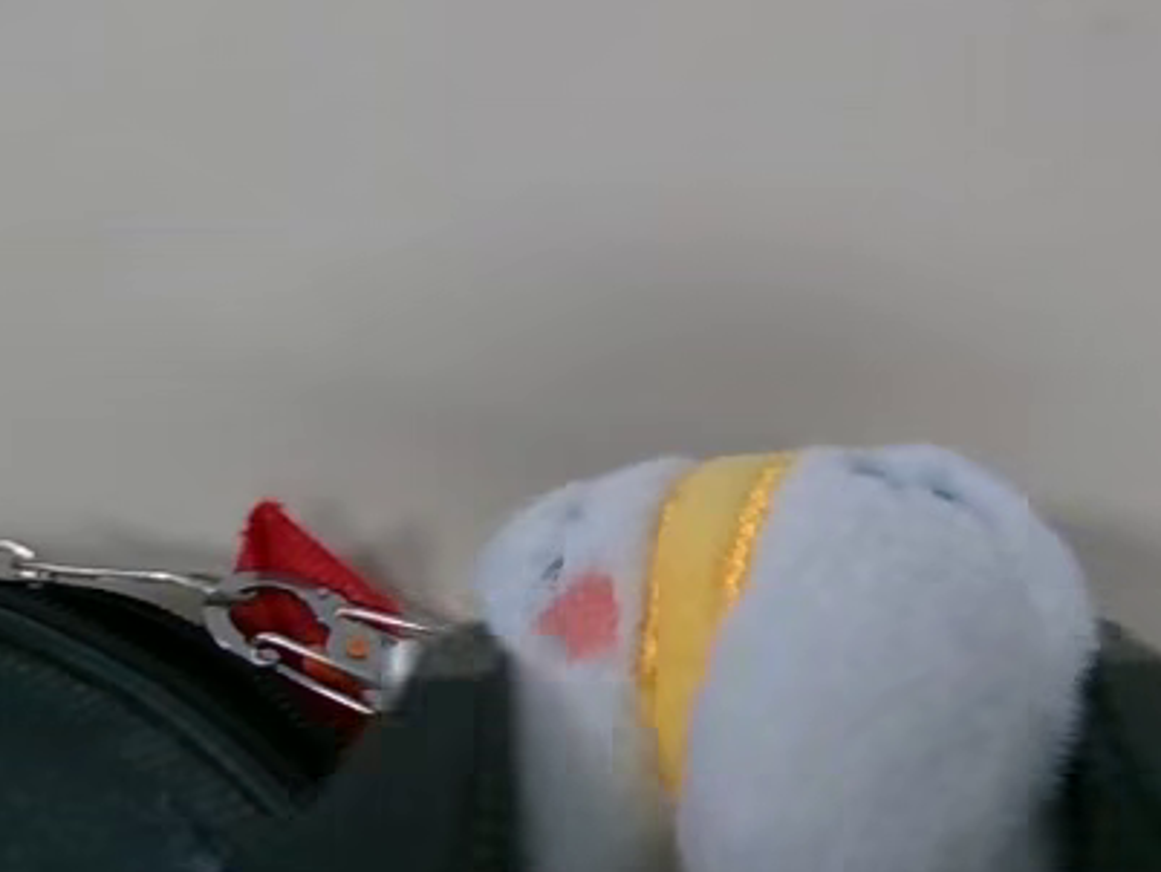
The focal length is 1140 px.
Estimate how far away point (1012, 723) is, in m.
0.075
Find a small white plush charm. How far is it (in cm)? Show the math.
Pixel: (804, 665)
Endpoints: (521, 762), (1058, 762)
Span in pixels = 1058 - 521 = 537 px
Actual span: about 3.7 cm
Distance = focal length * actual span / span in pixels = 1140 * 3.7 / 537 = 7.9 cm
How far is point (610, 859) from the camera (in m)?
0.080
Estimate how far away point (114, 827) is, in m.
0.119
